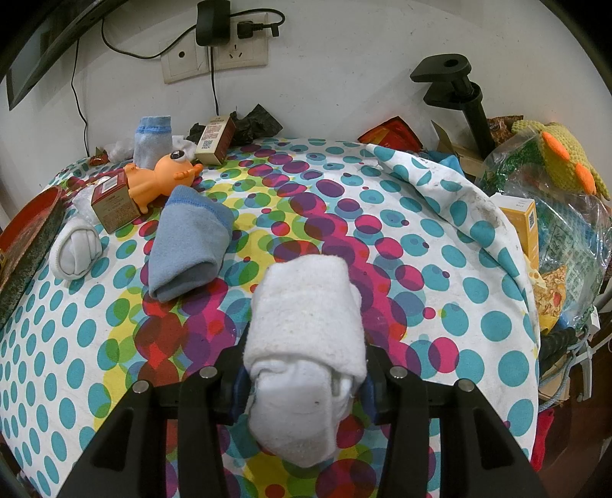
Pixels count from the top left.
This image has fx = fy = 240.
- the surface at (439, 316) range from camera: 0.132 metres
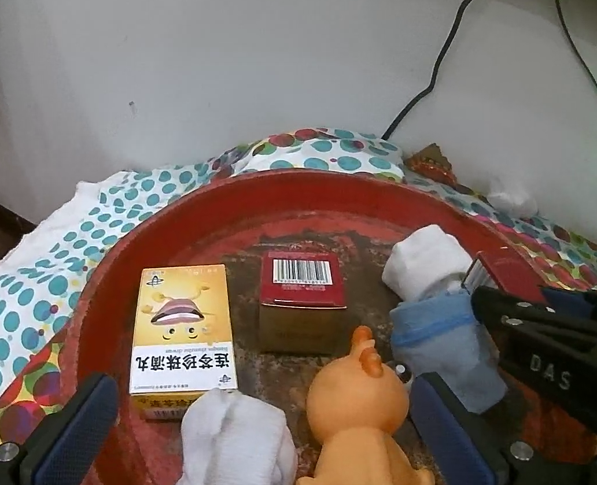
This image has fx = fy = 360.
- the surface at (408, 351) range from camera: 0.172 metres
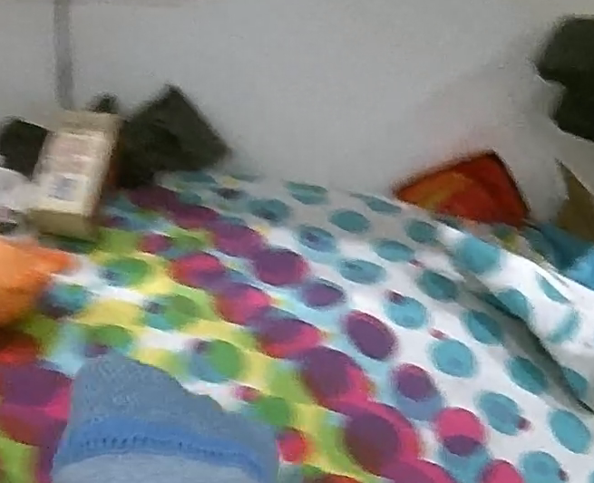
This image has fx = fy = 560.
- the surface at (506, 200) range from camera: 0.359 metres
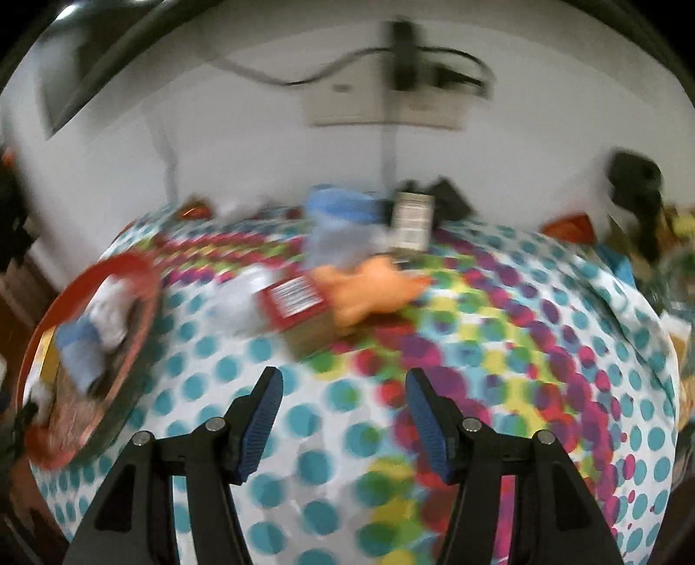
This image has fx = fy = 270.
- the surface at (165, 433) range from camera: 0.158 metres
